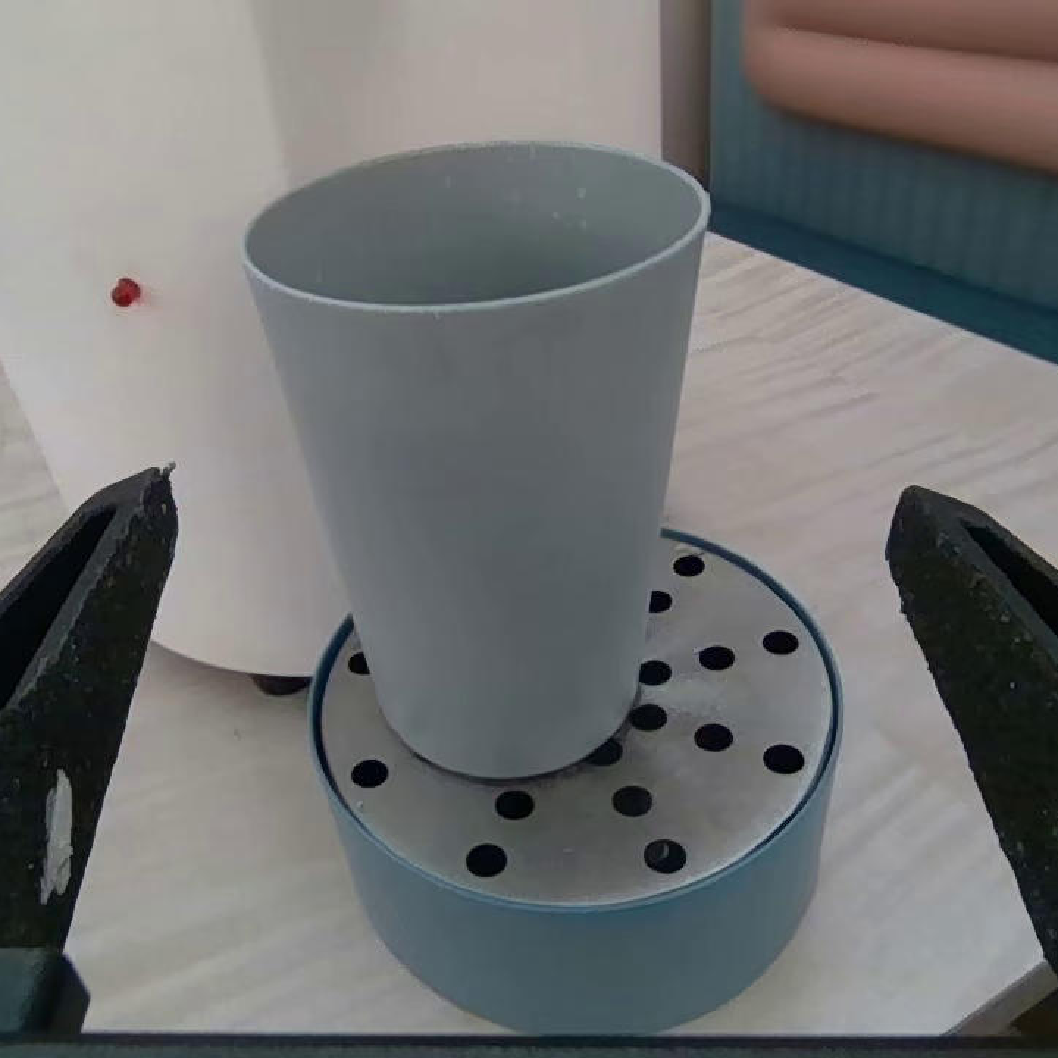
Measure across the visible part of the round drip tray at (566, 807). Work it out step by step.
Actual size ~ 10.8 cm
Edge pixels: (351, 867), (842, 731)
Size in pixels = sqrt((842 - 351)**2 + (867 - 731)**2) = 509 px
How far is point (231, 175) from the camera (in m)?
0.198
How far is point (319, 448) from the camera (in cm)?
16.4
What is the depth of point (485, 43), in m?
0.205
